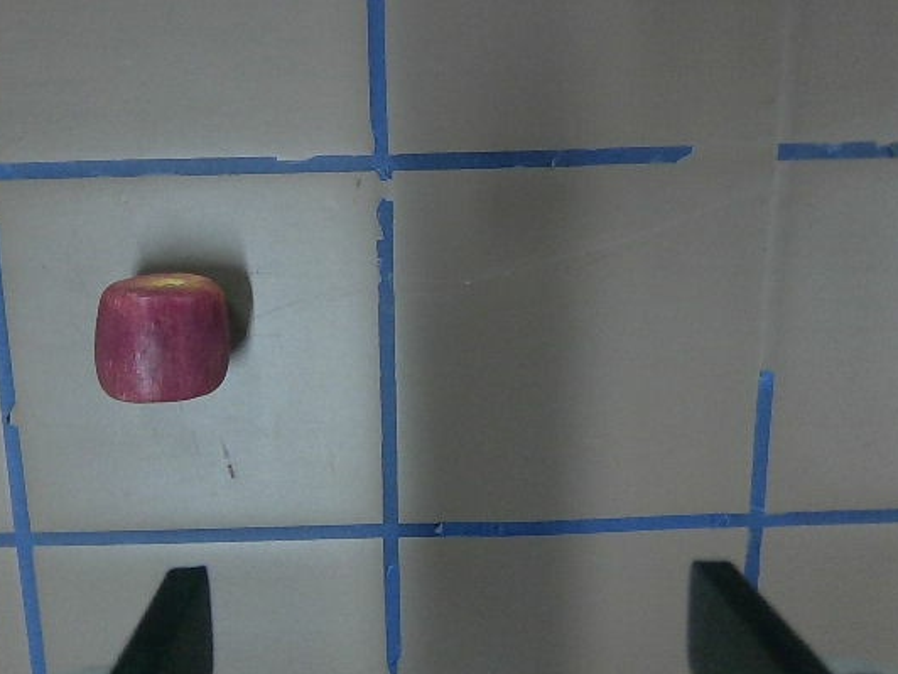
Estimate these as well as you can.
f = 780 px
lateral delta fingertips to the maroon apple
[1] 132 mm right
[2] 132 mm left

2

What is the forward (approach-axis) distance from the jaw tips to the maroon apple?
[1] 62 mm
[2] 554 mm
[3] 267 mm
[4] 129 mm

3

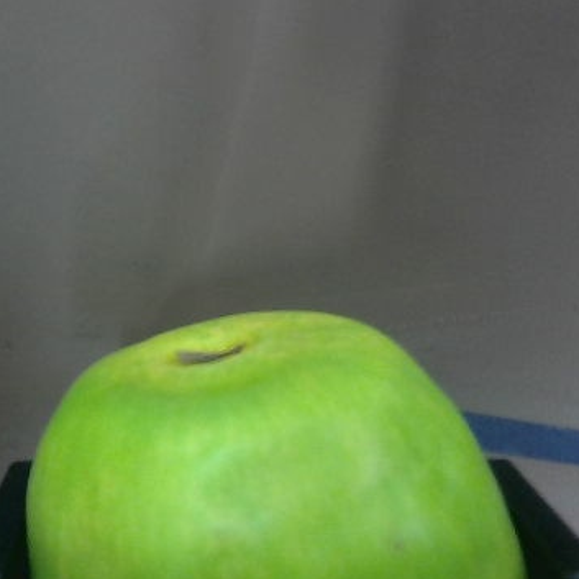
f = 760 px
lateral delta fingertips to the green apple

4 mm left

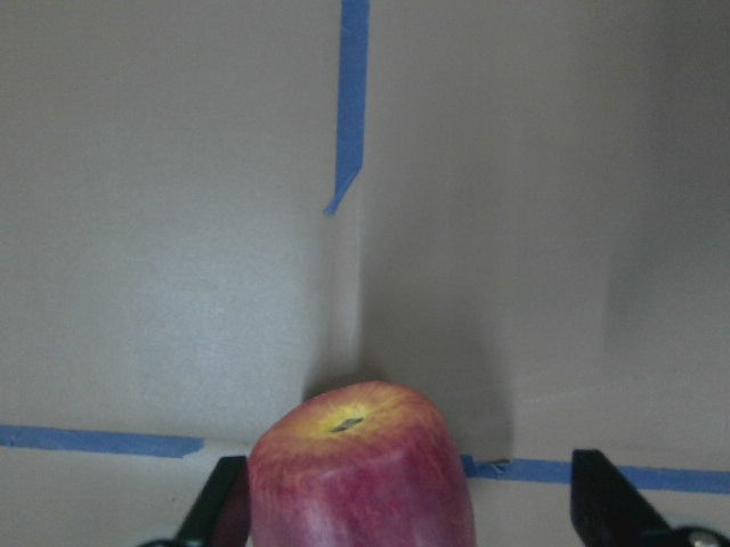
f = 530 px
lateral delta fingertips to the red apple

15 mm left

